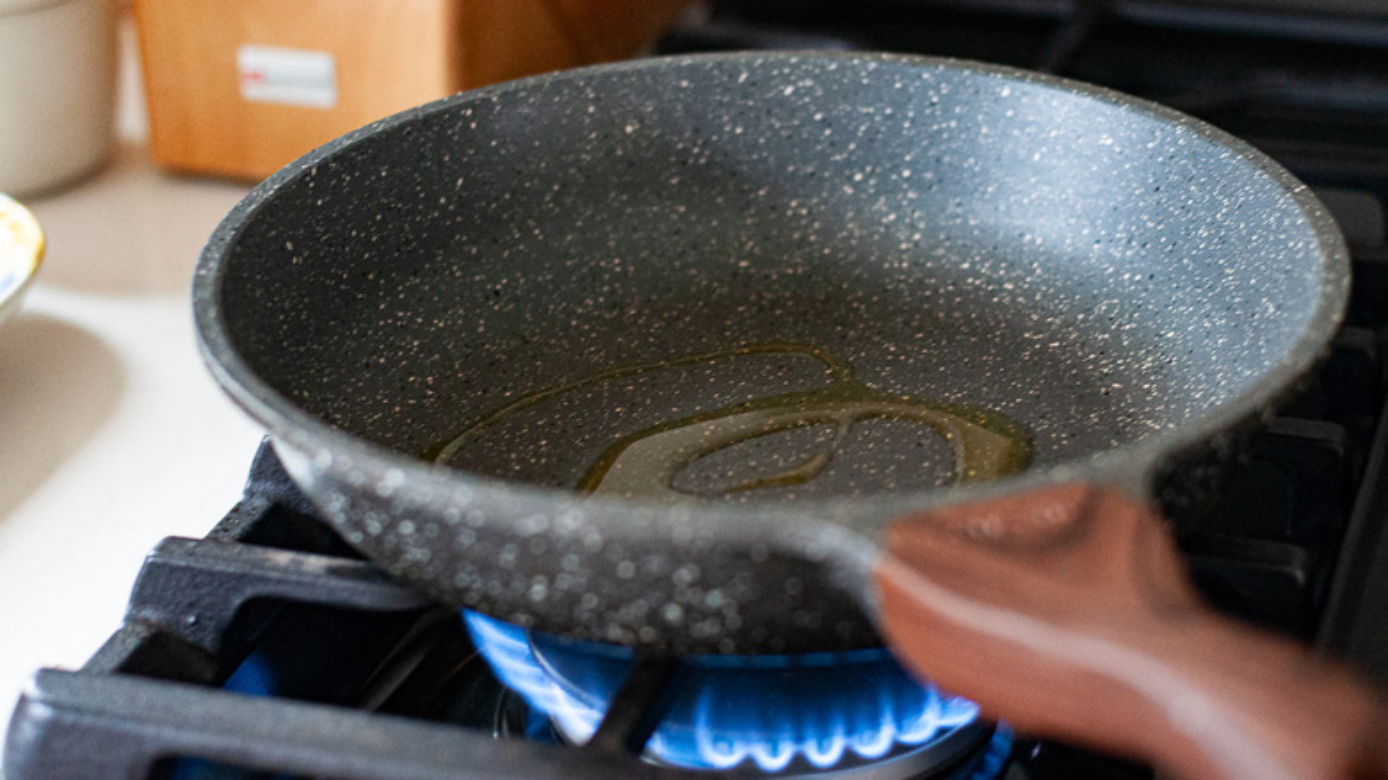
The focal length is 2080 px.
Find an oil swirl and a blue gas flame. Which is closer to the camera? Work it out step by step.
Oil swirl: at (773, 417), depth ≈ 51.3 cm
Blue gas flame: at (732, 702), depth ≈ 43.0 cm
Depths: 43.0 < 51.3
Closer: blue gas flame
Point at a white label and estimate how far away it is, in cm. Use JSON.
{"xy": [287, 77], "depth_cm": 63.2}
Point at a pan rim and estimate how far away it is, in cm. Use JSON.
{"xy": [878, 506], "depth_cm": 36.0}
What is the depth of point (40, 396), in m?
0.556
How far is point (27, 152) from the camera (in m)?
0.653
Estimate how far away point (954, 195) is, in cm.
55.6
